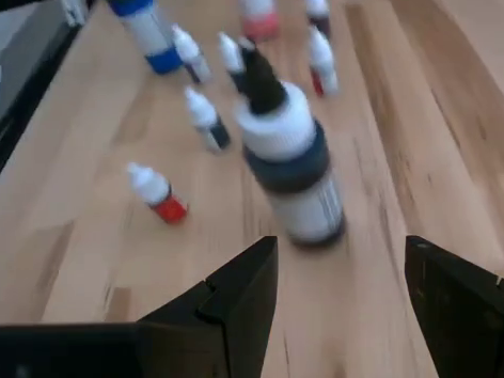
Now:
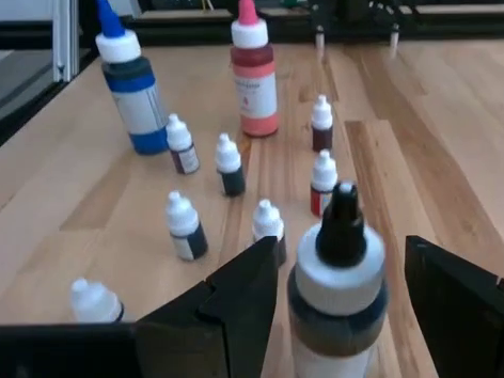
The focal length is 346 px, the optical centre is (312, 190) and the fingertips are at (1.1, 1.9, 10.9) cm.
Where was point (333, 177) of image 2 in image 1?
[327, 55]
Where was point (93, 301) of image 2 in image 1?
[145, 179]
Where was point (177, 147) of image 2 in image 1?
[189, 59]
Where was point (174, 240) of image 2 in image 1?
[200, 136]
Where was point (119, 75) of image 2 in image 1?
out of view
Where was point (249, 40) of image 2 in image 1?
out of view
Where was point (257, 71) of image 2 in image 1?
out of view
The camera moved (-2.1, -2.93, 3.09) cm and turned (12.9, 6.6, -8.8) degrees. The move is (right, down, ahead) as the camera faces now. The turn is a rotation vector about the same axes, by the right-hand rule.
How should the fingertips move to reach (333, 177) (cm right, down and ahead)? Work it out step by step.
Match in image 1: (327, 55)
Lens distortion: small
Corrected for the turn = (327, 55) rotated by (-12.9, -6.6, 8.8) degrees = (301, 139)
Shift in y = 139 − 177 = -38 px
Pixels from centre = 139 − 190 = -51 px
Depth = (focal length × move down − pixels from centre × move ahead) ÷ shift = (346 × (-2.93) − (-51) × 3.09) ÷ (-38) = (-1013.78 − (-157.59)) ÷ (-38) = -856.19 ÷ (-38) = 22.5 cm
Right of the camera = (x − centre x) × depth ÷ focal length = (333 − 312) × 22.5 ÷ 346 = 1.4 cm
Down from the camera = (y − centre y) × depth ÷ focal length = (177 − 190) × 22.5 ÷ 346 = -0.8 cm
From the fingertips = (right, down, depth) − fingertips = (1.4, -0.8, 22.5) − (1.1, 1.9, 10.9) = (0.3, -2.7, 11.6) cm
Would the fingertips close on that exact spot? no
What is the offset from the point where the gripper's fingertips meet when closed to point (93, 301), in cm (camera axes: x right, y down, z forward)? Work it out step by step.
Match in image 1: (145, 179)
Lens distortion: small
Corrected for the turn = (145, 179) rotated by (-12.9, -6.6, 8.8) degrees = (89, 228)
Shift in y = 228 − 301 = -73 px
Pixels from centre = 228 − 190 = 38 px
Depth = (focal length × move down − pixels from centre × move ahead) ÷ shift = (346 × (-2.93) − 38 × 3.09) ÷ (-73) = (-1013.78 − 117.42) ÷ (-73) = -1131.2 ÷ (-73) = 15.5 cm
Right of the camera ≈ -9.9 cm
Down from the camera ≈ 5.1 cm
From the fingertips = (right, down, depth) − fingertips = (-9.9, 5.1, 15.5) − (1.1, 1.9, 10.9) = (-11.0, 3.2, 4.6) cm
Would the fingertips close on that exact spot? no
